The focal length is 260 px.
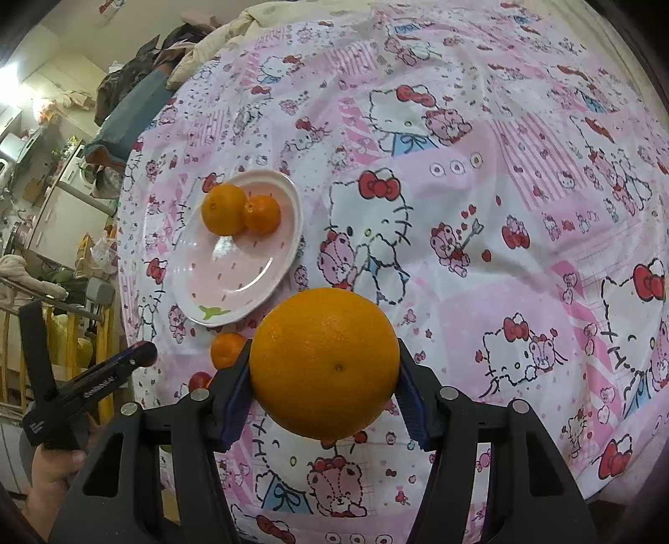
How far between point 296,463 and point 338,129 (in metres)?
0.36

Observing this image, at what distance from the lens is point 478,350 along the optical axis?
162 mm

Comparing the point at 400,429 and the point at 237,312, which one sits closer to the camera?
the point at 400,429

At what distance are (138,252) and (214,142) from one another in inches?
9.74

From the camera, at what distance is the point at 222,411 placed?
0.07 m

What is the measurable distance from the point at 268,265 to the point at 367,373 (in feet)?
0.69

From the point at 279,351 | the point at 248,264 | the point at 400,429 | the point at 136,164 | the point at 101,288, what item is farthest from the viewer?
the point at 101,288

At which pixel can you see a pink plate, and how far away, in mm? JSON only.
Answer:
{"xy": [234, 276], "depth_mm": 289}

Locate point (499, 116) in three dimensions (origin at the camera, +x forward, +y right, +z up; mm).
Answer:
(182, 182, 169)

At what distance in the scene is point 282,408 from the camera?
0.274ft

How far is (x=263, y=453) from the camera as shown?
197 mm

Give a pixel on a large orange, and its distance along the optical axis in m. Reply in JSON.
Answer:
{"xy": [324, 363], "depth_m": 0.082}

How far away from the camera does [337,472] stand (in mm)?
159

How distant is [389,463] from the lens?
6.05 inches

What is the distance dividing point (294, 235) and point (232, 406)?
7.72 inches

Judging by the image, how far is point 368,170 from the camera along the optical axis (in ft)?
0.79

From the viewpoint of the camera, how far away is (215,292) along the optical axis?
0.953 ft

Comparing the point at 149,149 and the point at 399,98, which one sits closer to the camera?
the point at 399,98

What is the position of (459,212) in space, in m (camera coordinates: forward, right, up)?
(0.203, 0.120, 0.059)
